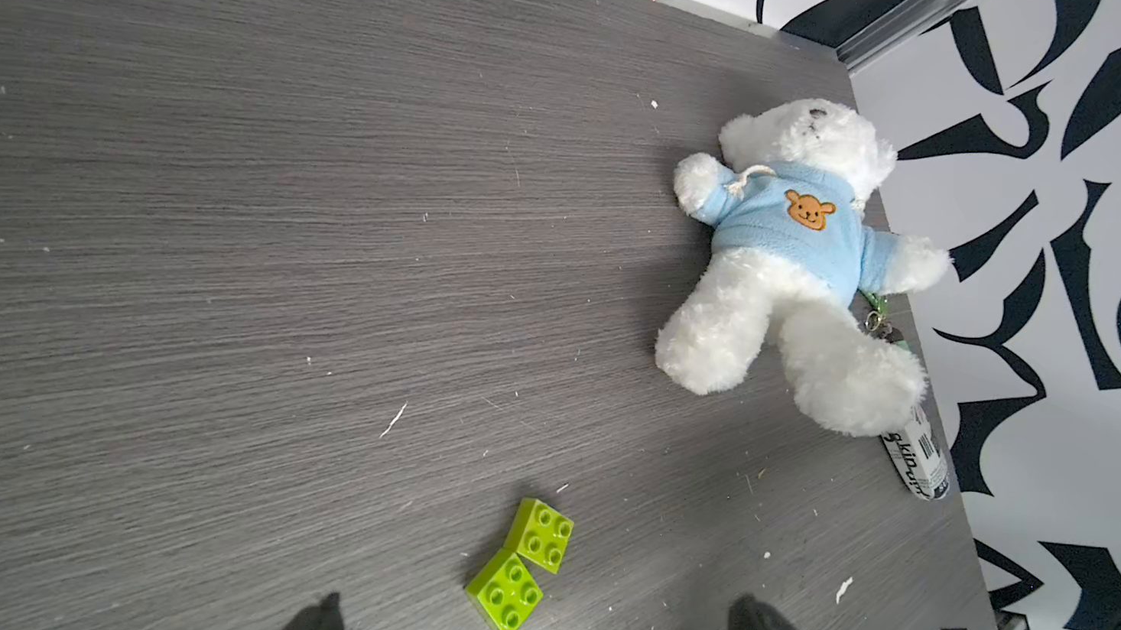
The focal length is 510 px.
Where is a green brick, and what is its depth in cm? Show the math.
Pixel: (505, 594)
Edge pixels: (482, 570), (530, 613)
Size in pixels = √((530 - 482)² + (613 - 570)²) = 64 px
True size ≈ 3.7 cm
Distance from the camera = focal length · true size / size in pixels = 510 · 3.7 / 64 = 29.5 cm
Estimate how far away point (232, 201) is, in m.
0.281
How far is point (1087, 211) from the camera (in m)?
0.554
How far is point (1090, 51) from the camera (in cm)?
54.0
